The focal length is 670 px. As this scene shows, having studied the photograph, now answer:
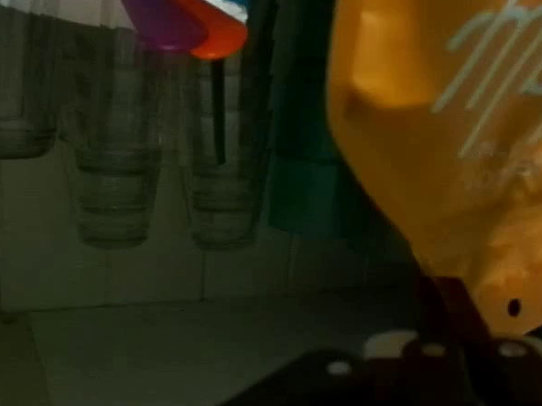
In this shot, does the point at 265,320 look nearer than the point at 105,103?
No

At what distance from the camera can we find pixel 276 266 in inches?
24.43

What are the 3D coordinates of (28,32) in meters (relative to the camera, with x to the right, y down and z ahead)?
(-0.123, -0.087, 0.359)

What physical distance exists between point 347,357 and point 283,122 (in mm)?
401

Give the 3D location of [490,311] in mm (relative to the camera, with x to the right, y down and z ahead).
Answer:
(54, 27, 160)

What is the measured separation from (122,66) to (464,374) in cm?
33.9

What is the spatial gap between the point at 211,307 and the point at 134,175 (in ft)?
0.475

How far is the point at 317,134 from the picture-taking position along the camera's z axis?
489mm

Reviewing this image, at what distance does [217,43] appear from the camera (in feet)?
0.781

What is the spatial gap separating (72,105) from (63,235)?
169 millimetres

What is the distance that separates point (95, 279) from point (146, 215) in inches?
3.22

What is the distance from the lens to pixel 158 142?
0.470 meters

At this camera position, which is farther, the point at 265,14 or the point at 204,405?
the point at 265,14

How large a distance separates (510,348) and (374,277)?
1.797ft

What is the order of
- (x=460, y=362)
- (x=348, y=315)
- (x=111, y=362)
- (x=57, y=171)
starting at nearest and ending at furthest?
(x=460, y=362) < (x=111, y=362) < (x=57, y=171) < (x=348, y=315)

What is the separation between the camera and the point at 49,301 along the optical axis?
0.547 metres

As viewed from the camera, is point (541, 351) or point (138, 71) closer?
point (541, 351)

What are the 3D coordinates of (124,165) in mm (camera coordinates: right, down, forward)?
(-105, -26, 496)

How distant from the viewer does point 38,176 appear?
525mm

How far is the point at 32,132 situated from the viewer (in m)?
0.375

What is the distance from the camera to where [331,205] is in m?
0.499

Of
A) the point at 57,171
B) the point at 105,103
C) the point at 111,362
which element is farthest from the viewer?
the point at 57,171

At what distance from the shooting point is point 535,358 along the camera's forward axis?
0.399 ft
